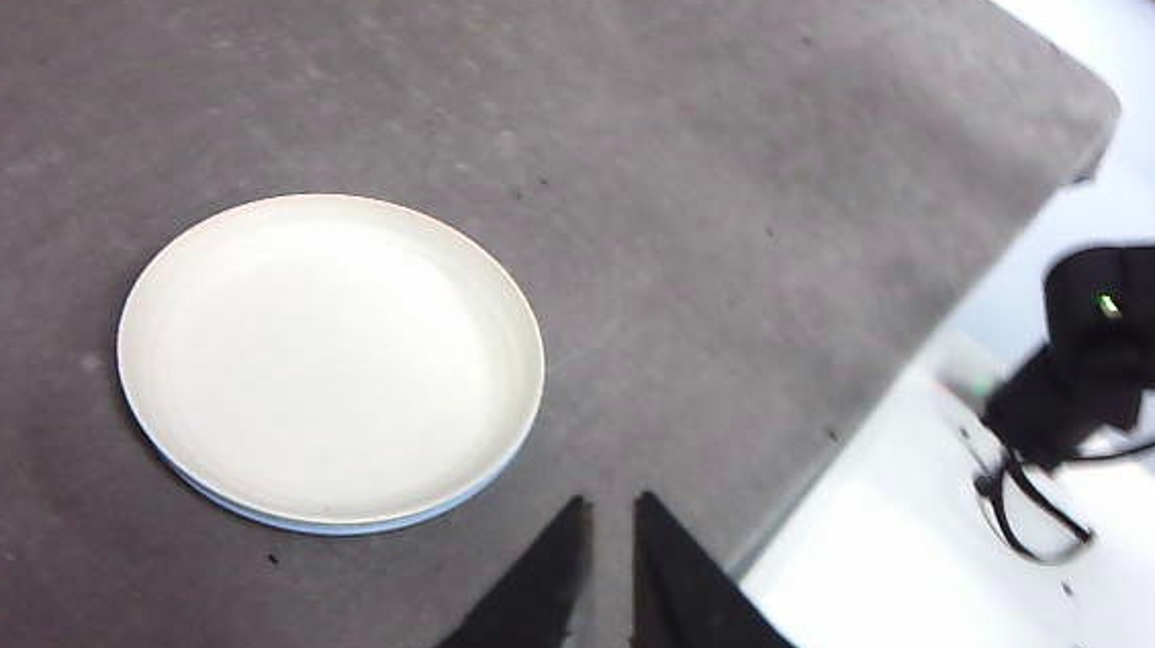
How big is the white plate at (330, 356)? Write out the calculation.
True span ≈ 21.1 cm
Edge pixels: (117, 364), (544, 364)
Apparent span = 544 - 117 = 427 px
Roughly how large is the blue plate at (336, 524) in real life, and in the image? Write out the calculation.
True span ≈ 21.1 cm
Edge pixels: (117, 364), (544, 364)
Apparent span = 544 - 117 = 427 px
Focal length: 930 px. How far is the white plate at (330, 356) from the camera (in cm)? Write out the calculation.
Depth = focal length · true span / apparent span = 930 · 21.1 / 427 = 46.0 cm
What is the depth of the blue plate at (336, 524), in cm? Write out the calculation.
Depth = focal length · true span / apparent span = 930 · 21.1 / 427 = 46.0 cm
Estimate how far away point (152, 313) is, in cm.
47.0
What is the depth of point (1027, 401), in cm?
56.4
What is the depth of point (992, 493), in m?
0.565
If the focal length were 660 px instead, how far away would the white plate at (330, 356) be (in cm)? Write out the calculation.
Depth = focal length · true span / apparent span = 660 · 21.1 / 427 = 32.6 cm
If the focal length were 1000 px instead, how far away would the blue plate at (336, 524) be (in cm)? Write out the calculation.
Depth = focal length · true span / apparent span = 1000 · 21.1 / 427 = 49.4 cm
